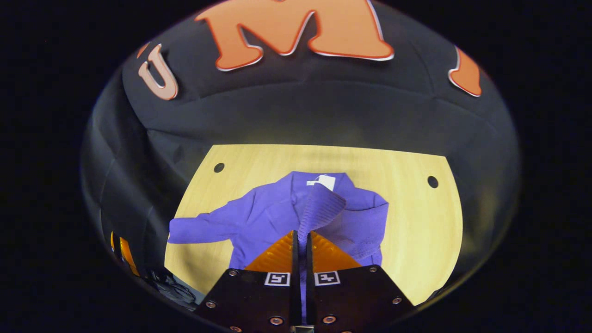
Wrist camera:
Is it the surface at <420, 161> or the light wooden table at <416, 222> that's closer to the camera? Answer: Pretty sure it's the light wooden table at <416, 222>.
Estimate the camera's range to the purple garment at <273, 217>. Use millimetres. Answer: Roughly 409 millimetres from the viewpoint.
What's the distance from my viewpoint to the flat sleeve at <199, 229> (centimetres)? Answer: The depth is 39.5 centimetres.
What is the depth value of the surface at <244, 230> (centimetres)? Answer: Depth: 39.5 centimetres.
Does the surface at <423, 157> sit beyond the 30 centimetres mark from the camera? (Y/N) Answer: Y
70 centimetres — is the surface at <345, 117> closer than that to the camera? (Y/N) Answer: Y
